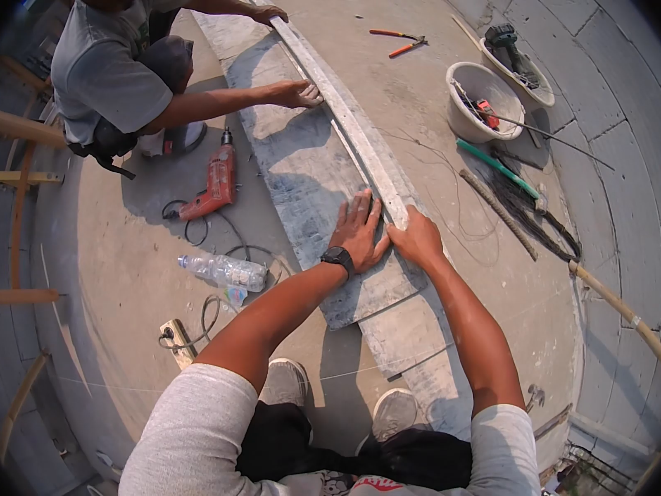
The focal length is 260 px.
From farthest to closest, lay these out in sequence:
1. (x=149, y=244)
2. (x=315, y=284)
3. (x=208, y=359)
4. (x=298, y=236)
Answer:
1. (x=149, y=244)
2. (x=298, y=236)
3. (x=315, y=284)
4. (x=208, y=359)

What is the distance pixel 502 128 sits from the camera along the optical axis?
22.24 inches

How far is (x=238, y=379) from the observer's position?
222 mm

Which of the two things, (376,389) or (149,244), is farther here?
(149,244)

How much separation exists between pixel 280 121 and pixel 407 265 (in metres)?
0.468

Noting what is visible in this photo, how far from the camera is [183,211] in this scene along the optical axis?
1.909 feet

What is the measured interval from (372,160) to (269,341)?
0.386m

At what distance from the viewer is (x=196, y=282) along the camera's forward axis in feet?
1.998

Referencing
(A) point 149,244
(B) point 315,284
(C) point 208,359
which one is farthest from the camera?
(A) point 149,244

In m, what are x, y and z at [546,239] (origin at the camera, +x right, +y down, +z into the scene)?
(0.671, -0.028, 0.578)

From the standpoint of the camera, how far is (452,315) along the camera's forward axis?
366 millimetres

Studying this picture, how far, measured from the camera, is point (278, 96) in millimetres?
466

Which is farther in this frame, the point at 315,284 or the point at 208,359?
the point at 315,284

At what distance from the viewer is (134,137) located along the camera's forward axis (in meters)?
0.511

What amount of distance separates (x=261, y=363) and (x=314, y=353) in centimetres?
33.8

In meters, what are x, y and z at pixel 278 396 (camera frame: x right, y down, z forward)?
(-0.123, 0.354, 0.523)

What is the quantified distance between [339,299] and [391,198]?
0.236 meters

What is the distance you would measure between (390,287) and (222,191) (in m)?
0.455

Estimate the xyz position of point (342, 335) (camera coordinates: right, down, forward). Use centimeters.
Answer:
(2.9, 20.8, 58.3)

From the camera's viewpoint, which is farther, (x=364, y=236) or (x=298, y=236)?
(x=298, y=236)

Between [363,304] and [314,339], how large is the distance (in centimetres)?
15.7

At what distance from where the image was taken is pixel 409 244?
1.425 ft

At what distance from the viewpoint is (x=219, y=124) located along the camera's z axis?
0.647 meters
